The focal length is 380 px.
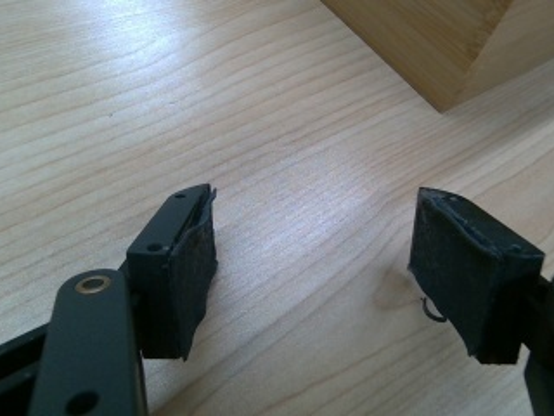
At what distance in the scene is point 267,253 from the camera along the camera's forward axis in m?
0.111

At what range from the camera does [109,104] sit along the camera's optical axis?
0.437ft

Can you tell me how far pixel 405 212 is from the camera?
0.398 ft

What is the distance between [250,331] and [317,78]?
99mm

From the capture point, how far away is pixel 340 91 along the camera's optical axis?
145 millimetres

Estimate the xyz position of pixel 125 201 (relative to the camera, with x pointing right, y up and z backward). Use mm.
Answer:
(-47, 2, -115)

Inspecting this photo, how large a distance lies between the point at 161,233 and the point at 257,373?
47 millimetres

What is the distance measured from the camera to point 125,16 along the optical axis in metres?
0.157

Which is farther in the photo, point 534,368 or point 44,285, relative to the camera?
point 44,285

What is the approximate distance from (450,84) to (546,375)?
0.103m

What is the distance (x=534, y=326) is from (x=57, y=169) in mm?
131

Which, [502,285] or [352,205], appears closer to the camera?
[502,285]

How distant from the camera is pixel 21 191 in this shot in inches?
4.51

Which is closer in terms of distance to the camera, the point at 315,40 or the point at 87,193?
the point at 87,193

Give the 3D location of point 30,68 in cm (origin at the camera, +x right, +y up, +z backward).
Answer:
(-9.2, 5.2, -13.9)

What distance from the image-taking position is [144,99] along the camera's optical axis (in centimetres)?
13.6

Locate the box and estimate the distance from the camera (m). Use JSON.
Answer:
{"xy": [445, 44], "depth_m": 0.128}

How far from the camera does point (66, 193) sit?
115mm
